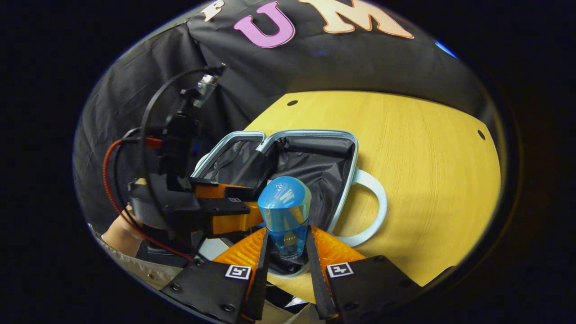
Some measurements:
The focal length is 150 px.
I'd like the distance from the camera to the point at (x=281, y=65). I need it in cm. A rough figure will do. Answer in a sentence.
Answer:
The range from the camera to the point at (x=281, y=65) is 54 centimeters.
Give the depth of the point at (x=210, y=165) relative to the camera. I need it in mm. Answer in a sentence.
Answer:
The range from the camera to the point at (x=210, y=165) is 423 millimeters.
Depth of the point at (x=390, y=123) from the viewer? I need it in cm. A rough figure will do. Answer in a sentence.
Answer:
The point at (x=390, y=123) lies at roughly 35 centimeters from the camera.
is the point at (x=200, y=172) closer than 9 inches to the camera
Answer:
no
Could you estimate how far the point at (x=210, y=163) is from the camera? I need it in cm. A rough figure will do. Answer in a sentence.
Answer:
Measured from the camera, the point at (x=210, y=163) is 42 centimeters away.
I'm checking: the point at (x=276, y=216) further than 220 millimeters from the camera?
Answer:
no
